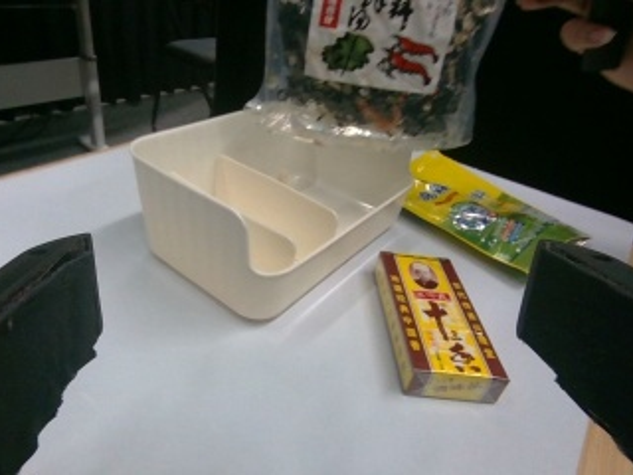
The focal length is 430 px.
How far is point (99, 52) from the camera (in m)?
2.173
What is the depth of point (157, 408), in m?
0.238
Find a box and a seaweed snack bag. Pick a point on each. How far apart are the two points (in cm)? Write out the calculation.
Box: at (452, 369), depth ≈ 25.3 cm
Seaweed snack bag: at (372, 60), depth ≈ 30.7 cm
Gap in the image plane ≈ 20.8 cm
Depth gap = 30.7 − 25.3 = 5.4 cm
Distance = √(gap in the image plane² + depth gap²) = √(20.8² + 5.4²) = 21.5 cm
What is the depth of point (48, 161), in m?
1.776
